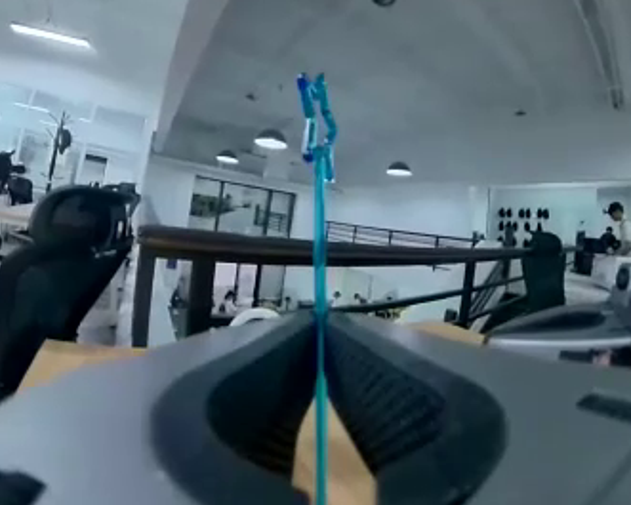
The depth gap between the point at (100,126) and the farther point at (494,164) is 1.3 meters.
From the viewpoint of this photo, the point at (191,334) is 0.8 meters away.
The point at (557,58) is at a depth of 2.5 meters.
Depth comparison of the point at (111,77) and the point at (65,124): the farther is the point at (111,77).
Seen from the camera, the point at (115,44) lies at a depth of 3.2 meters.
